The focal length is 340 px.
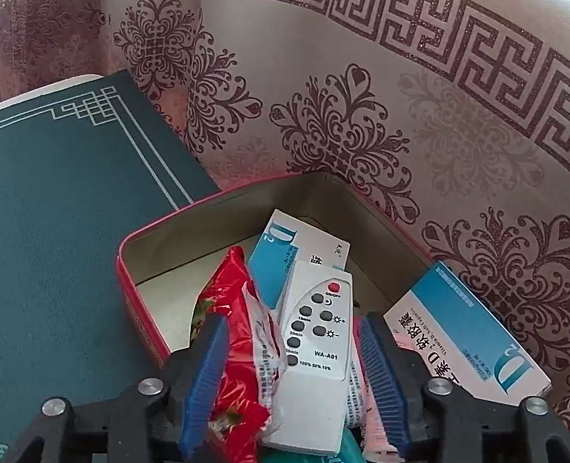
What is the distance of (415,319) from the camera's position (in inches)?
7.71

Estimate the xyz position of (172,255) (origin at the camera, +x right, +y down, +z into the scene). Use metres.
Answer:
(-0.073, 0.016, 0.212)

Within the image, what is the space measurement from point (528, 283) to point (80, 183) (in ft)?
1.133

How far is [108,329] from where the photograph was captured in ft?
0.622

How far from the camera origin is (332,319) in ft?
0.566

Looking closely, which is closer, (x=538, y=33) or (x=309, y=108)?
(x=538, y=33)

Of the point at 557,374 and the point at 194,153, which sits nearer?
the point at 557,374

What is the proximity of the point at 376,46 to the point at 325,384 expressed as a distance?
189 millimetres

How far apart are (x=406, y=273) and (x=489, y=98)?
14.2 cm

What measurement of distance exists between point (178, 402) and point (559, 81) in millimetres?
198

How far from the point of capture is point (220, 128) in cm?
28.5

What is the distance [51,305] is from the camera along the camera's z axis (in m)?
0.184

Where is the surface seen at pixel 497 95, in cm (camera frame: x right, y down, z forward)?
(10.9, -7.1, 14.0)

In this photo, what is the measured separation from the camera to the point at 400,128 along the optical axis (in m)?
0.198

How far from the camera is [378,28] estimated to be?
6.70 inches

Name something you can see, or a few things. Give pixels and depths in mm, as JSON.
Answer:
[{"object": "green bench", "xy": [20, 252], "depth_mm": 198}, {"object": "red tin", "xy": [142, 308], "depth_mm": 146}, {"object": "red snack packet", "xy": [242, 352], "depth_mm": 116}, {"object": "patterned curtain", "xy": [408, 86], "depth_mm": 178}]

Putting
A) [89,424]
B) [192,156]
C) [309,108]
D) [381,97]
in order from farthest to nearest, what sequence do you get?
[192,156]
[309,108]
[381,97]
[89,424]

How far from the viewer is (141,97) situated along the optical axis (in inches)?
13.72
